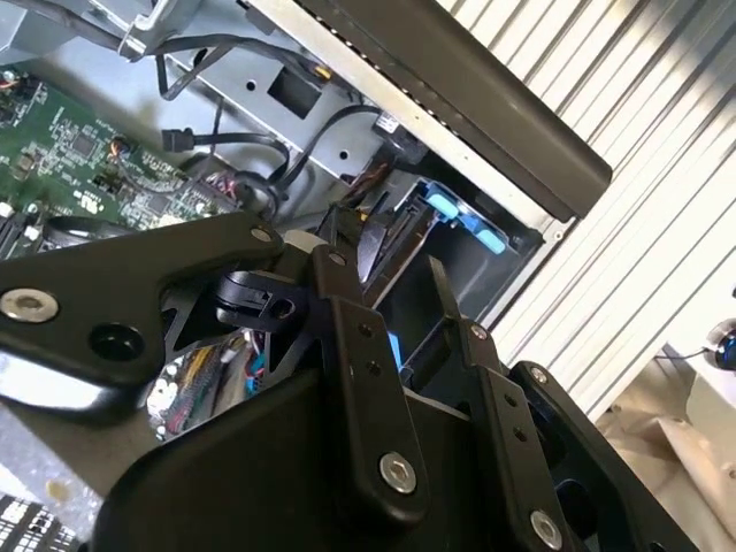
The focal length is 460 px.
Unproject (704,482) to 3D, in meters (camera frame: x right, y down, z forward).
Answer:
(0.422, 0.260, 0.564)

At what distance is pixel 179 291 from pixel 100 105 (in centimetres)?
29.4

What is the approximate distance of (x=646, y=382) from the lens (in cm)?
76.2

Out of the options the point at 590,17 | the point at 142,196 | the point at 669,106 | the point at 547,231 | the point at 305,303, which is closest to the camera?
the point at 305,303

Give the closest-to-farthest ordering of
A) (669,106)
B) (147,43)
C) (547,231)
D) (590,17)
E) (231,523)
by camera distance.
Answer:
(231,523) < (147,43) < (547,231) < (590,17) < (669,106)

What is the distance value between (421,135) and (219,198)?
186 mm

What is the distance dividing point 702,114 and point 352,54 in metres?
0.36

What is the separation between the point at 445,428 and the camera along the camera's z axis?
0.09 meters

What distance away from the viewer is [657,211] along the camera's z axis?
411mm

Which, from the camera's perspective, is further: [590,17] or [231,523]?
[590,17]

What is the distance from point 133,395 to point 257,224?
0.183ft

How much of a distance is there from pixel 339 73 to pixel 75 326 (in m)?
0.15

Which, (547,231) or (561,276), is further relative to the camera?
(561,276)

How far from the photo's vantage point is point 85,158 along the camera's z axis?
307 millimetres

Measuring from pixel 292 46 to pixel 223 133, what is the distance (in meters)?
0.10

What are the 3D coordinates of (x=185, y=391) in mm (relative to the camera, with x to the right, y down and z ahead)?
(-115, 74, 288)

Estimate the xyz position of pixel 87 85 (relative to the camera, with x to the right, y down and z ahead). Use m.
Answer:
(-0.188, -0.128, 0.304)

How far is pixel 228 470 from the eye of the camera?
2.38 inches

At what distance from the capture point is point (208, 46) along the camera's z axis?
0.724ft

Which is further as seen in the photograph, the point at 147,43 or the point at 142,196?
the point at 142,196

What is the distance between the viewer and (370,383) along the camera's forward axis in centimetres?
7.7

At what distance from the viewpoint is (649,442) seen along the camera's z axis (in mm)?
716

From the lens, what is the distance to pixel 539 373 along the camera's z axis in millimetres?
116
